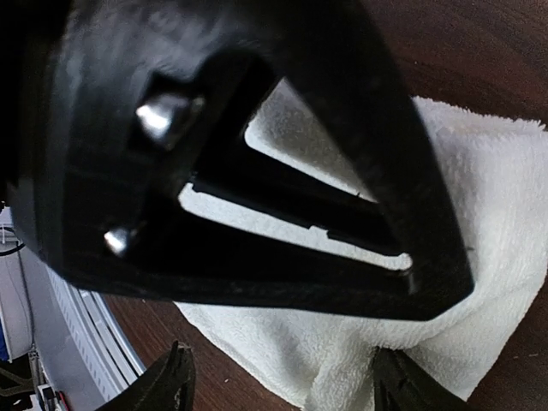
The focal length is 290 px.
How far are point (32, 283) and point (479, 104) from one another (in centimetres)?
68.4

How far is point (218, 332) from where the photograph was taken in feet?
0.427

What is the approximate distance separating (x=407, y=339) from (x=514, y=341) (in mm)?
46

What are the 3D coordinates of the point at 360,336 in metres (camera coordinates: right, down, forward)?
(0.027, 0.044, 0.088)

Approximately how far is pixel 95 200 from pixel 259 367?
0.381 feet

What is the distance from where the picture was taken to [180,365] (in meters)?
0.084

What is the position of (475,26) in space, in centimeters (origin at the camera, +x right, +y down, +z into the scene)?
(7.8, -7.0, 8.2)

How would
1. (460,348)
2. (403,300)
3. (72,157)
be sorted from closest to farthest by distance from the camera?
(72,157) → (403,300) → (460,348)

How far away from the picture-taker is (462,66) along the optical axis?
86mm

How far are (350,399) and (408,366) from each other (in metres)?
0.032

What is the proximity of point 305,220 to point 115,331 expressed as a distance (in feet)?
0.774

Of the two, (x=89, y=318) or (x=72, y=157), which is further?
(x=89, y=318)

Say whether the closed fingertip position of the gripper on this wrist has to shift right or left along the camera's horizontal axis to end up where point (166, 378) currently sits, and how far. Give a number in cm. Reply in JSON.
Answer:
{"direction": "left", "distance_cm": 3.5}

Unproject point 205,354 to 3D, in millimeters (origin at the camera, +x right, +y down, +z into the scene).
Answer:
(-43, 88, 152)

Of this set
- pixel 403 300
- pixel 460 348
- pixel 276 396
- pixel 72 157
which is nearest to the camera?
pixel 72 157

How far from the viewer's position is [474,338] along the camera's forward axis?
0.069 m

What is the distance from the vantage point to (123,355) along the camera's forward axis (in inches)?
8.15

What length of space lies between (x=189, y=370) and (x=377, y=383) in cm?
6.9

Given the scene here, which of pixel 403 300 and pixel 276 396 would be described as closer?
pixel 403 300

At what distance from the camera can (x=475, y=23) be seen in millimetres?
81

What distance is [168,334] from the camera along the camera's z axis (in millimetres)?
171

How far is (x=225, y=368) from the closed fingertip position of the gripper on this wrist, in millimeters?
71

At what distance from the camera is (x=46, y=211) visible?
1.28 inches

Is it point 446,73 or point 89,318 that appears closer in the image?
point 446,73

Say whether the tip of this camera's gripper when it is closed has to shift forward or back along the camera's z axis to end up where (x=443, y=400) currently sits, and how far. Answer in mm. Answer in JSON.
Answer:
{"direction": "back", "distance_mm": 40}

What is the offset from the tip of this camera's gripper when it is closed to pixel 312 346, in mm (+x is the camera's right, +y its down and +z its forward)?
(12, 3, 14)

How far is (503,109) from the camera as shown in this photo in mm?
79
